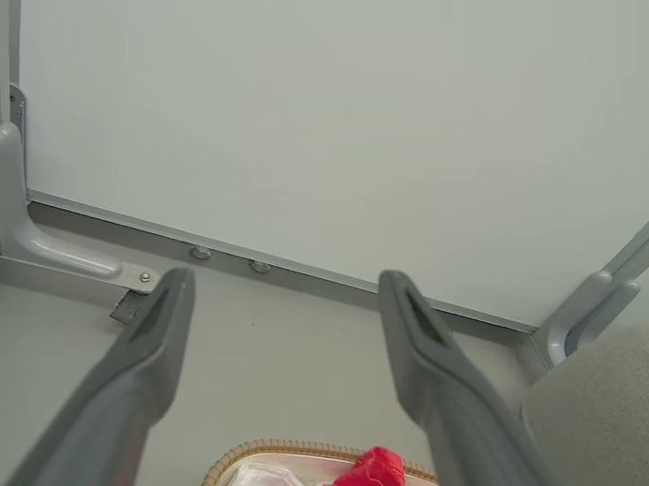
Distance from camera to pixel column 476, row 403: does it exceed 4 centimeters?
Yes
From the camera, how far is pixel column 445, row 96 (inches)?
24.4 inches
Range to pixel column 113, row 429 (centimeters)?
6.4 centimeters
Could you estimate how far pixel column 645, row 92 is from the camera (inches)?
25.3 inches
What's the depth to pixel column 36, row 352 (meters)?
0.543 meters
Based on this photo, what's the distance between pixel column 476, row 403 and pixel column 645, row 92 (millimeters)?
730 millimeters
